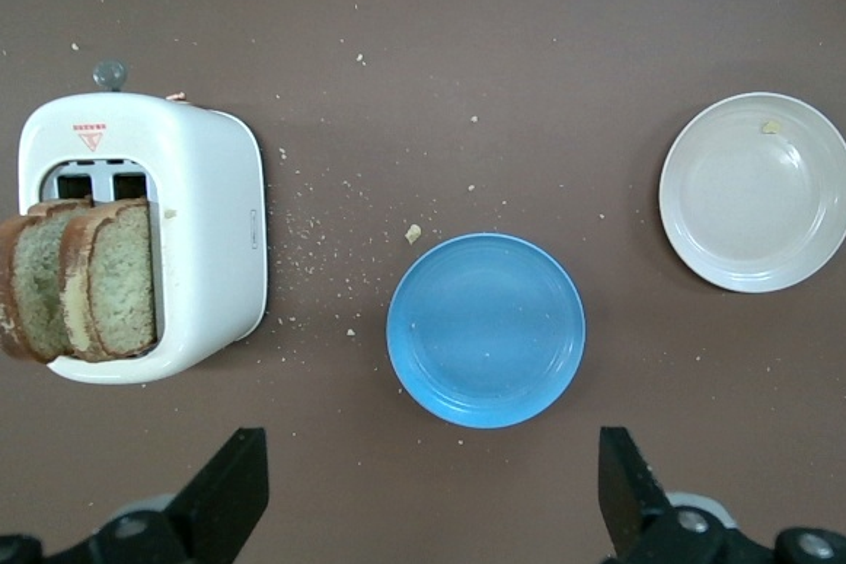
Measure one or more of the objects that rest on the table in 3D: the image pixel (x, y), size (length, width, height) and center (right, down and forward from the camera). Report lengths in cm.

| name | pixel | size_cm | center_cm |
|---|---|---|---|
| blue plate | [485, 330] | [19.3, 19.3, 1.9] | [6.5, 4.9, 58.2] |

